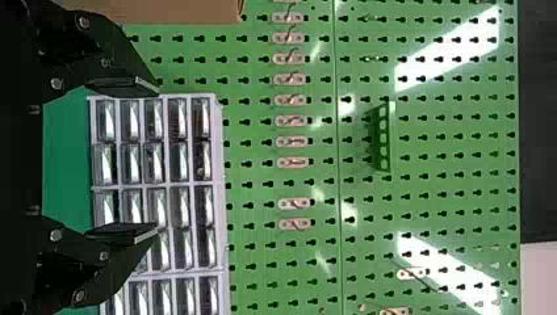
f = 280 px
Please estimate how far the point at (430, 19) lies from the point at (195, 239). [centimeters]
The distance is about 83.5 cm.
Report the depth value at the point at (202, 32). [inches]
It's roughly 28.8 in from the lens.
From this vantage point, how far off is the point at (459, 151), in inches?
The point at (459, 151) sits about 31.2 in away.
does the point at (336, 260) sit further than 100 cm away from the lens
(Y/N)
N
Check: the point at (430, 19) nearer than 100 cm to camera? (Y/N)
Y
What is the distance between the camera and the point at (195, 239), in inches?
I'd say 22.4 in.
